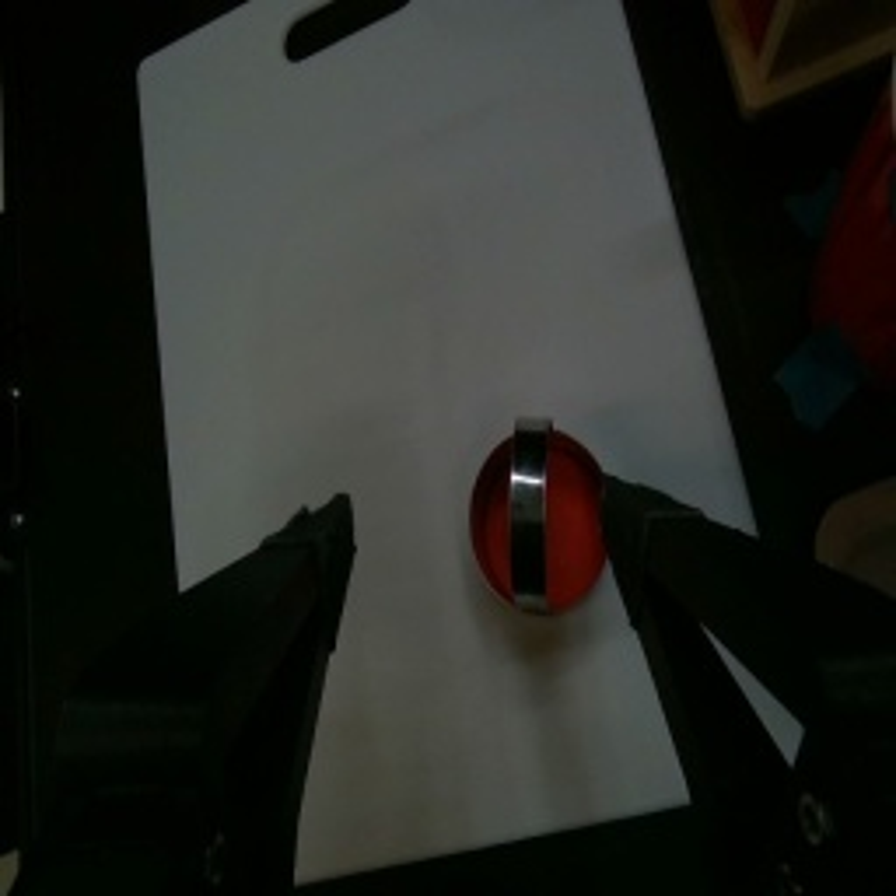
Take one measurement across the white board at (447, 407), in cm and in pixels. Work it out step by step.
True size: about 26.9 cm
Opposite edges: (169, 464), (708, 354)
Size in pixels = sqrt((708 - 169)^2 + (464 - 354)^2) = 550 px
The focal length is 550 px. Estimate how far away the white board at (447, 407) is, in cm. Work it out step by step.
Distance from the camera = focal length * true size / size in pixels = 550 * 26.9 / 550 = 26.9 cm
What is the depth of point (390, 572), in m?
0.256
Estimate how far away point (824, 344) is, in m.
0.220
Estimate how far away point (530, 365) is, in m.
0.252
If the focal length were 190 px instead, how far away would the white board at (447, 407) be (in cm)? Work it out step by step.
Distance from the camera = focal length * true size / size in pixels = 190 * 26.9 / 550 = 9.3 cm
